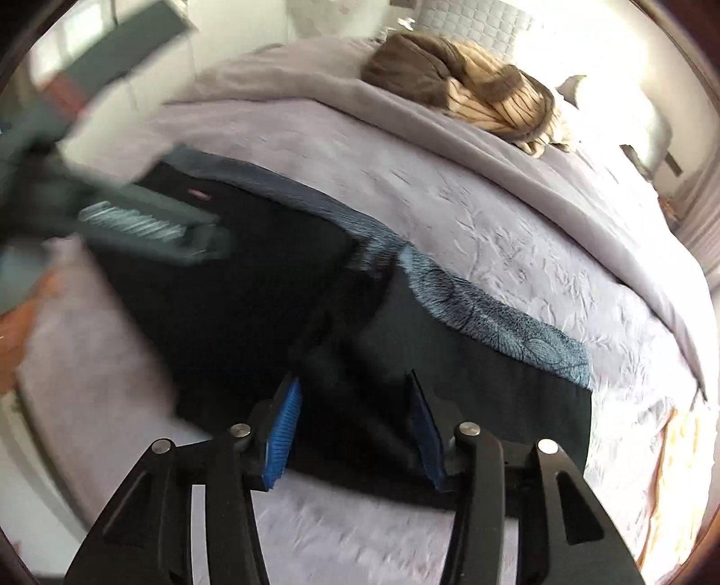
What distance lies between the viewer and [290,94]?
13.52 inches

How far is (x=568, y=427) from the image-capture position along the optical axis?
16.7 centimetres

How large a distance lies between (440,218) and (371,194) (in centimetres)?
7.7

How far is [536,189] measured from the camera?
285 mm

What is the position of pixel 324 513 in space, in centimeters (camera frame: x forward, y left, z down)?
(15.1, 2.2, 14.3)

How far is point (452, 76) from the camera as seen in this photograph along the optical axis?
1.015ft

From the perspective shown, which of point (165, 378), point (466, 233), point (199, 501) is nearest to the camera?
point (199, 501)

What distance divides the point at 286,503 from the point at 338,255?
0.18 metres

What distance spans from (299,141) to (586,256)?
1.369ft

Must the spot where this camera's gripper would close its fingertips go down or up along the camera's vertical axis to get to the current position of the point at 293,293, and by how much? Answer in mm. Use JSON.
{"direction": "up", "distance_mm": 46}

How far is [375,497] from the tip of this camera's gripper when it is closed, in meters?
0.10

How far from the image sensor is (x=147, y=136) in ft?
1.02

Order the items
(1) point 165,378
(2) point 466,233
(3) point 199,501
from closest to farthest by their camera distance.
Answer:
(3) point 199,501
(1) point 165,378
(2) point 466,233

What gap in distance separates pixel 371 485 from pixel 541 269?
10.75 inches

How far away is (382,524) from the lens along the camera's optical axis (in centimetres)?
15.1

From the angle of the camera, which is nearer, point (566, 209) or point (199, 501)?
point (199, 501)

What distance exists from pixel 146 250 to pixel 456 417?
10.41 inches

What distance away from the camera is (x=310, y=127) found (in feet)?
1.06

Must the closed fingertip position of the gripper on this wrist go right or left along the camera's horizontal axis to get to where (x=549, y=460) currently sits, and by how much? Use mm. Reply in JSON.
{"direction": "right", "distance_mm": 57}

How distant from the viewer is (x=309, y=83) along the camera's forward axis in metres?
0.34

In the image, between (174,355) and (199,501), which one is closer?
(199,501)

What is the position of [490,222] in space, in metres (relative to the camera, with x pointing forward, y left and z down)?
(0.278, -0.152, -0.095)

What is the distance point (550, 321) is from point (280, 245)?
0.883 ft

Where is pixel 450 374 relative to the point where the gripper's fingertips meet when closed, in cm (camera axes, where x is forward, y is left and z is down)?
(4.8, -6.3, 1.0)

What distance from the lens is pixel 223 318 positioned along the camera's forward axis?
0.19 meters

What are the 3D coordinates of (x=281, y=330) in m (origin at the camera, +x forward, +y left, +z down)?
(0.186, 0.052, 0.017)

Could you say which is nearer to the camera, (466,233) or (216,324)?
(216,324)
